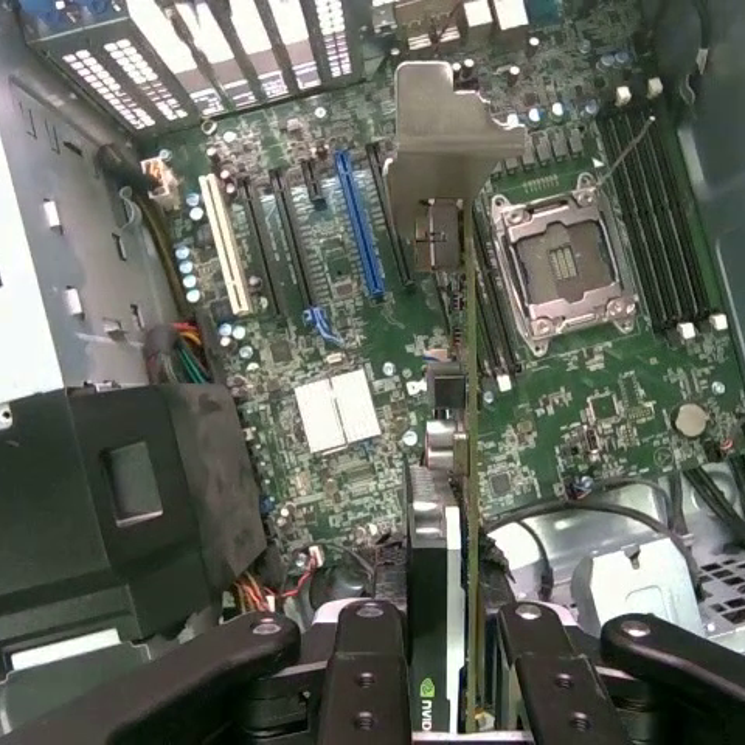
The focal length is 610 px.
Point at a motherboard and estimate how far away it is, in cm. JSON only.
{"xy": [318, 309], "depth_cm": 36.4}
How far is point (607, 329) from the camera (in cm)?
37.8
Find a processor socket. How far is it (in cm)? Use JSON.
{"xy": [559, 249], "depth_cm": 37.6}
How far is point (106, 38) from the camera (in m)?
0.279
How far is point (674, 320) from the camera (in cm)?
37.3
